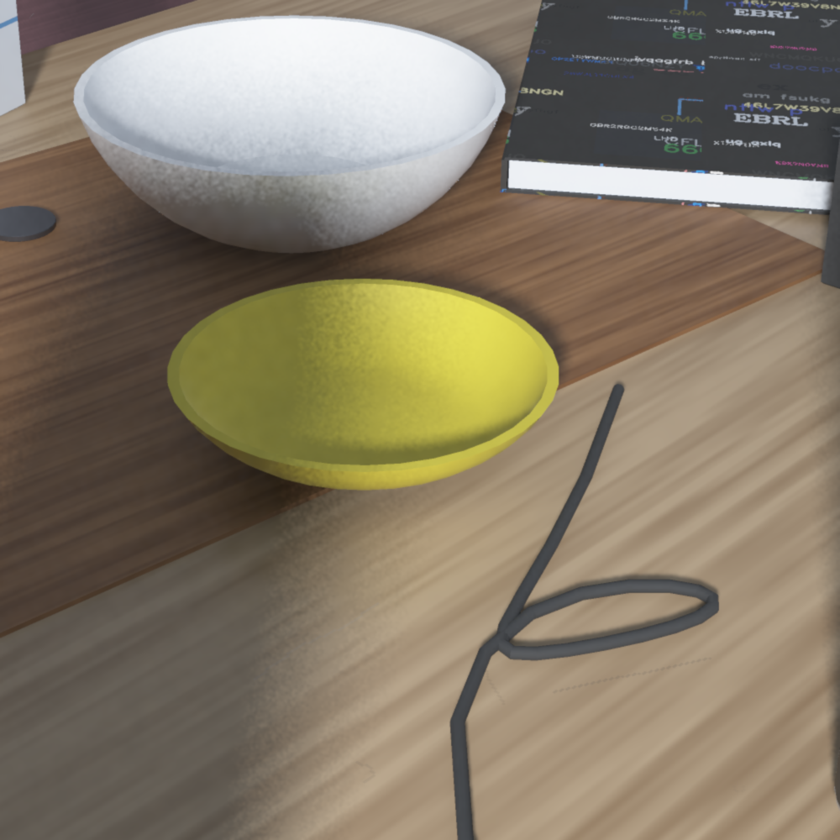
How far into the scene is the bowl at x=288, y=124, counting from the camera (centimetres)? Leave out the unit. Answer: 67.5
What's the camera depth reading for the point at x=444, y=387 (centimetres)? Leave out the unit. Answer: 53.7
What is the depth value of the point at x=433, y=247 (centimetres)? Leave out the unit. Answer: 62.1
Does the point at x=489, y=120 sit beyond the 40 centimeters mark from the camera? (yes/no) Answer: yes
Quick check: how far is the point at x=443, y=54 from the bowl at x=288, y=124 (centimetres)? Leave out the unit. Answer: 5.9
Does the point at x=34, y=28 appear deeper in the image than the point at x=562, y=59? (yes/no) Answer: yes
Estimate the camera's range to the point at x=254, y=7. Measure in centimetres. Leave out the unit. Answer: 81.5
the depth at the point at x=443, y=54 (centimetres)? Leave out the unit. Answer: 65.7
